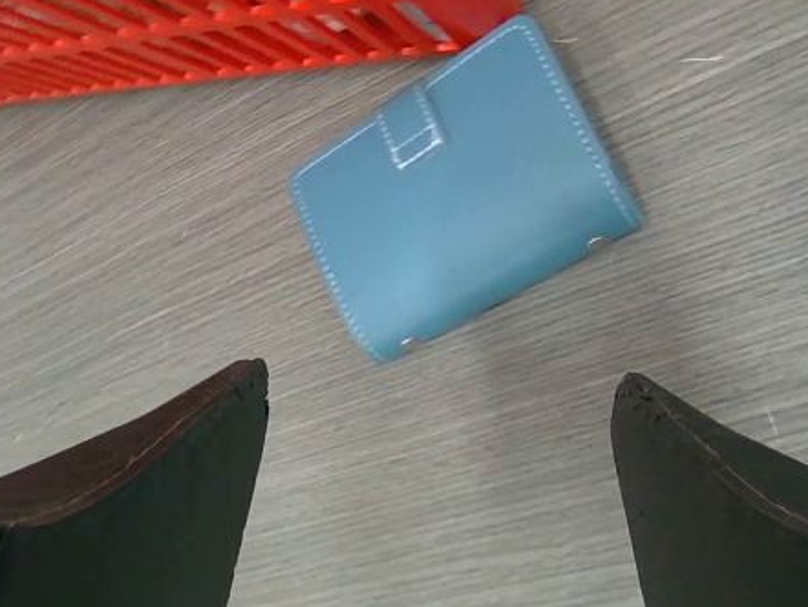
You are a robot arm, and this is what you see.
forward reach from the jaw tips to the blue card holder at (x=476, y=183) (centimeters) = 9
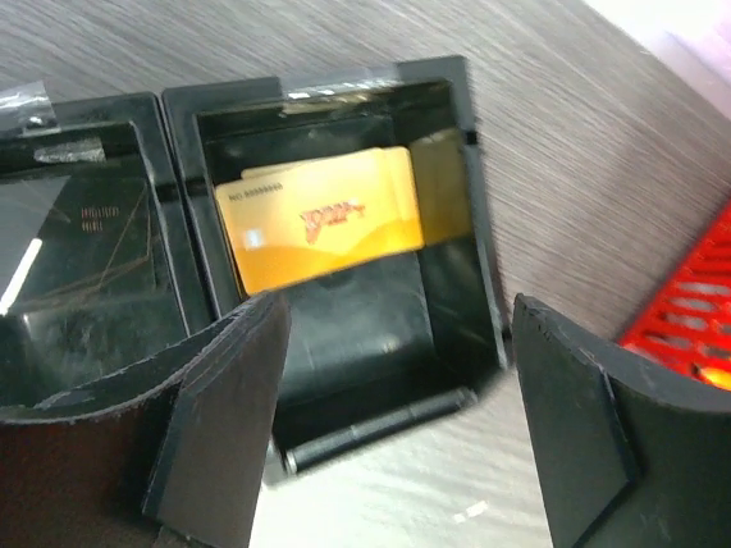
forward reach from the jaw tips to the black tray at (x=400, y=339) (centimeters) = 6
